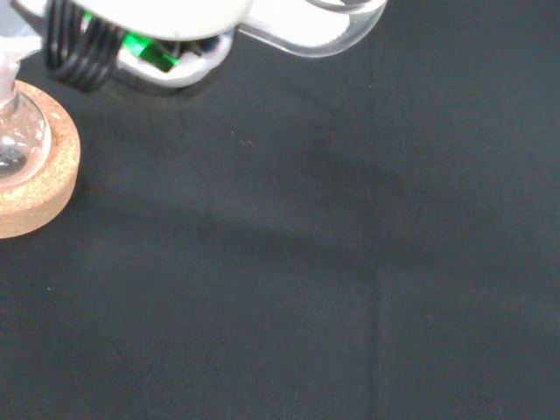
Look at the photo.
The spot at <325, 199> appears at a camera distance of 37 cm.
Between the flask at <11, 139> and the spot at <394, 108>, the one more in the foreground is the flask at <11, 139>.
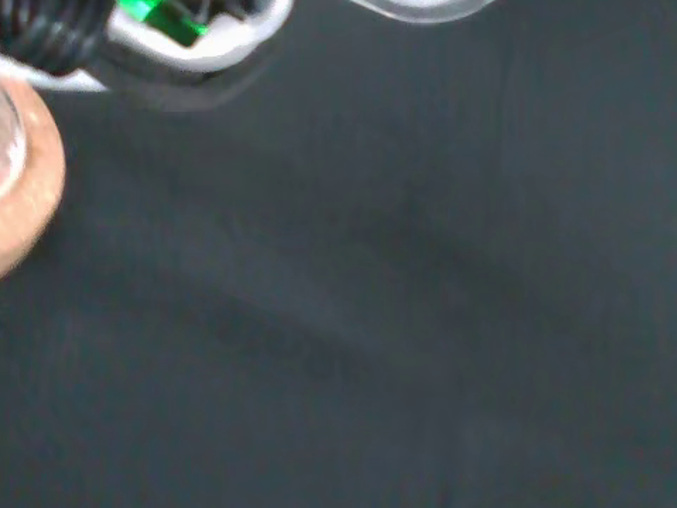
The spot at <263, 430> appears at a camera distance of 34 cm.
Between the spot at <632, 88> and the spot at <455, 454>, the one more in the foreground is the spot at <455, 454>.
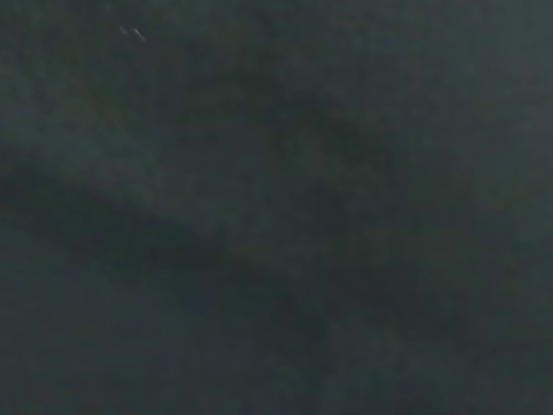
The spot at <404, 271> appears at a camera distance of 41 cm.
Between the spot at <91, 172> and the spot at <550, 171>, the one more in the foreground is the spot at <91, 172>.
